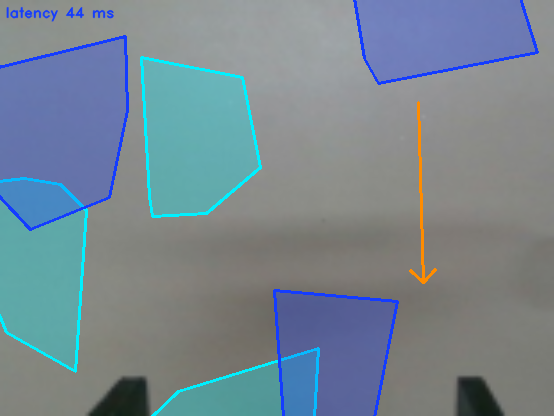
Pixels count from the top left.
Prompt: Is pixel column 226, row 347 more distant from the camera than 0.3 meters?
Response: yes

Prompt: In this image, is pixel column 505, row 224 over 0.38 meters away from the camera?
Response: yes

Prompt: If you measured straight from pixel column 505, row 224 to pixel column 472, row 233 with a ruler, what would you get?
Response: 0.038 meters

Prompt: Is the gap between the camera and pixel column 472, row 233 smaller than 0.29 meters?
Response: no

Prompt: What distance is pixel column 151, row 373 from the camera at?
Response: 0.625 meters

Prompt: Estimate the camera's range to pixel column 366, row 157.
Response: 0.552 meters

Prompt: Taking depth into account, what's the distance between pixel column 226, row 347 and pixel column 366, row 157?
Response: 0.266 meters

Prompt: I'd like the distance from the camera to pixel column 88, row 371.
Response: 0.633 meters

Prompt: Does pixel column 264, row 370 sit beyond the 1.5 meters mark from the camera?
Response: no

